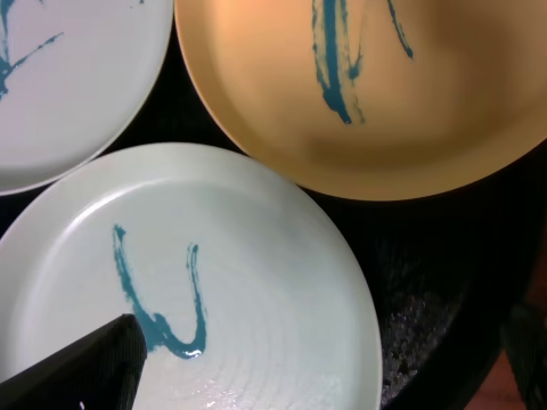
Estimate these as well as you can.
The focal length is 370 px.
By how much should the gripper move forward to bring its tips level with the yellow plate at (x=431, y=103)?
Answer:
The yellow plate at (x=431, y=103) is 3.7in ahead.
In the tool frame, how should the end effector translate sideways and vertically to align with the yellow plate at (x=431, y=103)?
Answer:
Move 2.0in right and 1.7in up.
